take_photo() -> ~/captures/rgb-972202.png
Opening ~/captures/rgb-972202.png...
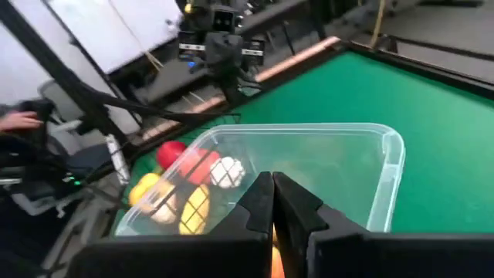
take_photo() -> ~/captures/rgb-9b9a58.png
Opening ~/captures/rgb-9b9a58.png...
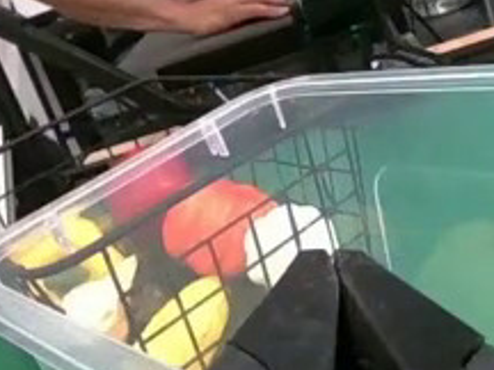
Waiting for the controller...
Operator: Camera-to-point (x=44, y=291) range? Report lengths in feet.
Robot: 1.0ft.
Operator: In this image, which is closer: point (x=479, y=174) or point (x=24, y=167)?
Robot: Point (x=479, y=174).
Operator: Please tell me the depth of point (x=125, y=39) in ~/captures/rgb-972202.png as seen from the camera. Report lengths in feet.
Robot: 10.6ft.
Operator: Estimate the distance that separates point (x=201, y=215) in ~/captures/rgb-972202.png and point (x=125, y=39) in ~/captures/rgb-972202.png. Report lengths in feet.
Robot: 11.6ft.
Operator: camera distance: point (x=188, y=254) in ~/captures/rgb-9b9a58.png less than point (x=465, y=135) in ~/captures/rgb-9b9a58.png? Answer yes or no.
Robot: No.
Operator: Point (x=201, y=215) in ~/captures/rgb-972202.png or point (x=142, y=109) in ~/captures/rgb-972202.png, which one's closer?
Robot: Point (x=201, y=215) in ~/captures/rgb-972202.png.
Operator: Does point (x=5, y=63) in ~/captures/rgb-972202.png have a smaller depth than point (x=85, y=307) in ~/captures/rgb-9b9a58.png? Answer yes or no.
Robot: No.
